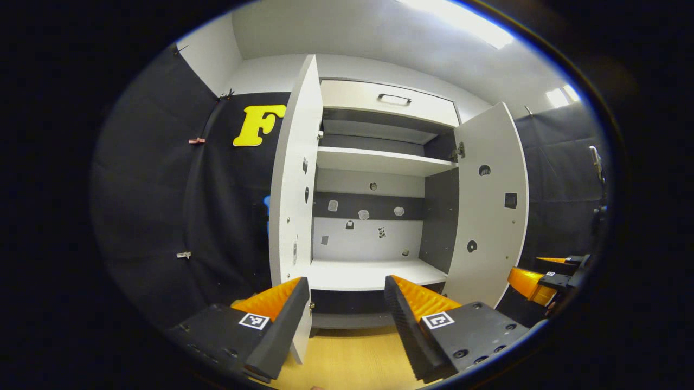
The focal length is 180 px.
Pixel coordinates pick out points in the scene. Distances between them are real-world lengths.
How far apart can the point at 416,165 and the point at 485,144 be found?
266 mm

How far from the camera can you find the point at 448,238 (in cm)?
54.9

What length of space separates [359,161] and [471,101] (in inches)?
66.09

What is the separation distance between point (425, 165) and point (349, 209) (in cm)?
38.8

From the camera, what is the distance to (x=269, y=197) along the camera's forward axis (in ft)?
2.61

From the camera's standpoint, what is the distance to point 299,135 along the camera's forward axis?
0.26 meters

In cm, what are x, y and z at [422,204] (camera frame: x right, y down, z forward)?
(36.7, 3.9, 78.6)

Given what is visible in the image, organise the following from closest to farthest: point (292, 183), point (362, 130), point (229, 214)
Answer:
1. point (292, 183)
2. point (362, 130)
3. point (229, 214)

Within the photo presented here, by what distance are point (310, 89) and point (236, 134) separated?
76.2 cm

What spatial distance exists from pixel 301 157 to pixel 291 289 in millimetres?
240

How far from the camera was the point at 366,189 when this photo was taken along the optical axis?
77.2cm

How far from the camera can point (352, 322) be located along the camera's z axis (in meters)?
0.48

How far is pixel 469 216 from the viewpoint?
0.43 m

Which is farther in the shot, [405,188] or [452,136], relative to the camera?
[405,188]

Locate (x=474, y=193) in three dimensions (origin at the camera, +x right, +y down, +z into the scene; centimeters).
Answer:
(37.8, -1.3, 41.1)

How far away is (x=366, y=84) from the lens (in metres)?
0.49

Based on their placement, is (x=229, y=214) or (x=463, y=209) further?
(x=229, y=214)

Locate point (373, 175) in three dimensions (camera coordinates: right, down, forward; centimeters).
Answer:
(12.1, -11.2, 77.4)

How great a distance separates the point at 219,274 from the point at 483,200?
1.29 meters

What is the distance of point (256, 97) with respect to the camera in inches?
31.93

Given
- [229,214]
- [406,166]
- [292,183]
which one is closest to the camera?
[292,183]

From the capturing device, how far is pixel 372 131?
679 millimetres
